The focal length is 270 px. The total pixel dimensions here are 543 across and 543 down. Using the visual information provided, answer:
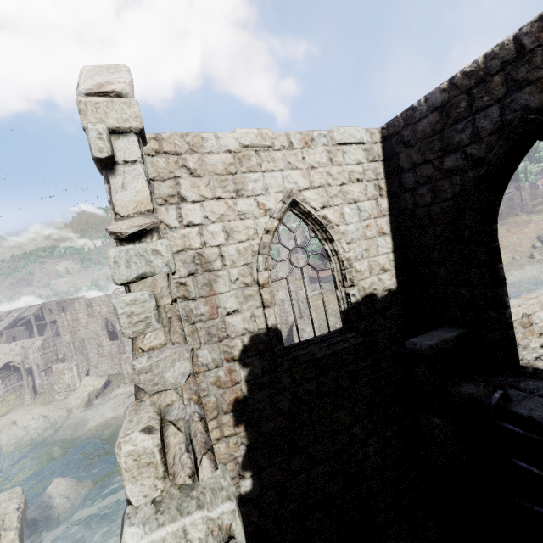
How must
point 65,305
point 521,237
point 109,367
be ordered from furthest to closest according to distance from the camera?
point 65,305 > point 521,237 > point 109,367

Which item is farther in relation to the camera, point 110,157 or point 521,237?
point 521,237

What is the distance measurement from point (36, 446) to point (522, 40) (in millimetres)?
36805

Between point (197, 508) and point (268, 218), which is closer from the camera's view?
point (197, 508)

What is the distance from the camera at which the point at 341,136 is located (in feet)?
19.1

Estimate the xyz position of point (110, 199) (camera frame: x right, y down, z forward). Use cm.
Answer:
(-168, -75, 283)

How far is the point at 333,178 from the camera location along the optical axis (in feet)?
18.9

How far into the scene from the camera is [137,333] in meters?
2.35

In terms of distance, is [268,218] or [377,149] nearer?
[268,218]

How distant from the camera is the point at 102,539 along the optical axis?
13.4m

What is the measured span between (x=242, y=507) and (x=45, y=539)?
18.0 m

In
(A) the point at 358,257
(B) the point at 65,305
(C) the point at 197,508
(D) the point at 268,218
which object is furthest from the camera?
(B) the point at 65,305

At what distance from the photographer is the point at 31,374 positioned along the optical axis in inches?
1319

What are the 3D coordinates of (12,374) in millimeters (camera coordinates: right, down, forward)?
(-33593, 13360, 35188)

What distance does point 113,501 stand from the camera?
1595 cm

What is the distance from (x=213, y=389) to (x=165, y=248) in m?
3.00

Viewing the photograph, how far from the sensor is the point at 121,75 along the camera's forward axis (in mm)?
3057

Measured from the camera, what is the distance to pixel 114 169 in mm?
2879

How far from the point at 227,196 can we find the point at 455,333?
195 inches

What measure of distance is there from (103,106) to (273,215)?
3005 mm

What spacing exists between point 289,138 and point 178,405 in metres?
5.13

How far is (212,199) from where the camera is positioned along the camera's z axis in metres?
4.82

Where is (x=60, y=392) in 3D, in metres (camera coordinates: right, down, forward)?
(-24.13, 13.84, 31.08)
